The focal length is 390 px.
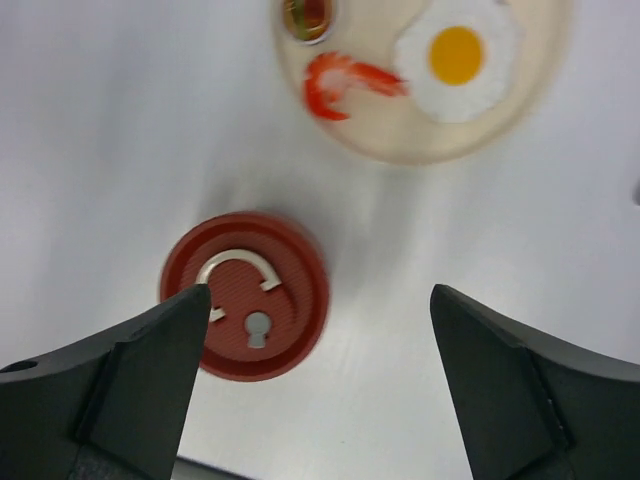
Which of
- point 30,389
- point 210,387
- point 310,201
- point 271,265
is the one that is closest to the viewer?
point 30,389

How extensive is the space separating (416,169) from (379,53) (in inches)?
3.48

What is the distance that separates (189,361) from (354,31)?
255mm

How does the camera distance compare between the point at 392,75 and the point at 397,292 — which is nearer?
the point at 392,75

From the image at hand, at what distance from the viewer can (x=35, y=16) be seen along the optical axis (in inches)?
11.77

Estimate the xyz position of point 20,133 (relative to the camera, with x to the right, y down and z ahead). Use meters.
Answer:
(-0.245, -0.090, 0.313)

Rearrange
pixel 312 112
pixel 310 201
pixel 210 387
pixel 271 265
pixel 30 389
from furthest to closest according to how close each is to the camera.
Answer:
pixel 210 387 → pixel 310 201 → pixel 312 112 → pixel 271 265 → pixel 30 389

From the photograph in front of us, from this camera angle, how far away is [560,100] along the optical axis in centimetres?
28.7

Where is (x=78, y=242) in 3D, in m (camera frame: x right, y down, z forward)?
(-0.205, -0.002, 0.323)

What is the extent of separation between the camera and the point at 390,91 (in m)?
0.273

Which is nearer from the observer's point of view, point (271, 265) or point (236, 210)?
point (271, 265)

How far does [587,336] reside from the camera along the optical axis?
31.2 cm

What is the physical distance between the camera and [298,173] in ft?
1.002

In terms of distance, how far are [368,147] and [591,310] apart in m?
0.220

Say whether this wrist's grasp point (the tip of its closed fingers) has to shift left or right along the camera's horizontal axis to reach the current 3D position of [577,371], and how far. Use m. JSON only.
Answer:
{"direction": "right", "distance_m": 0.046}

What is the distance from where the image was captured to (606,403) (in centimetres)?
5.8

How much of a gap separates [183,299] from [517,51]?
0.281 metres

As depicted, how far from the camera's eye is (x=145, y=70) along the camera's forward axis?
0.300 metres

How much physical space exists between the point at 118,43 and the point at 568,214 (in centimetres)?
37.1

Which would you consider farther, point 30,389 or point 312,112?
point 312,112

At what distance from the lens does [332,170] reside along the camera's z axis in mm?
304

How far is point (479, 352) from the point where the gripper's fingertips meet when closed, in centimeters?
6.3

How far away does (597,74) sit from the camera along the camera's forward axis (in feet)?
0.930

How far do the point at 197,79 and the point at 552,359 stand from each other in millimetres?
303

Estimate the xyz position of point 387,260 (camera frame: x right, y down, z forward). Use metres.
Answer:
(0.050, 0.013, 0.312)

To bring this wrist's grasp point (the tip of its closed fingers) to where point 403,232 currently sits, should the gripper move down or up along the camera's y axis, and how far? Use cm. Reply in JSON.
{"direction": "up", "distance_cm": 2.9}

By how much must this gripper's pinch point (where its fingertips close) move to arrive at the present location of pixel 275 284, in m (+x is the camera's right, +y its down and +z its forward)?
(-0.030, 0.007, 0.108)
